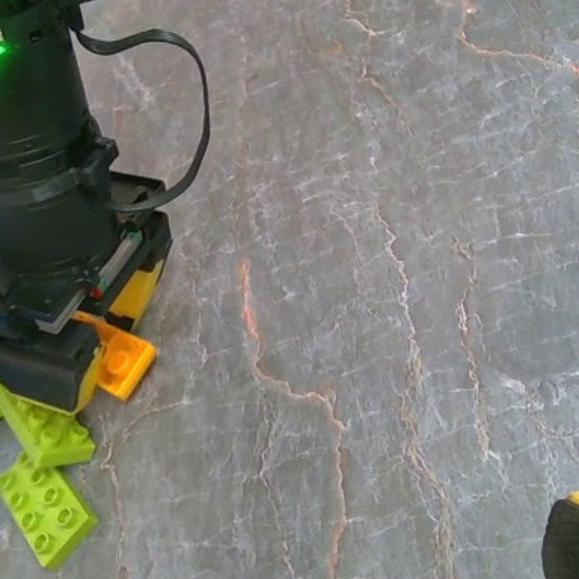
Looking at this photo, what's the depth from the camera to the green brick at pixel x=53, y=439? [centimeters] 30.4 cm
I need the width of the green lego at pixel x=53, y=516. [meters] 0.033 m
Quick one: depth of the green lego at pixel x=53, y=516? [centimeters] 29.6 cm
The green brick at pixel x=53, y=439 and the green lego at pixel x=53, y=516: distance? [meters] 0.038 m
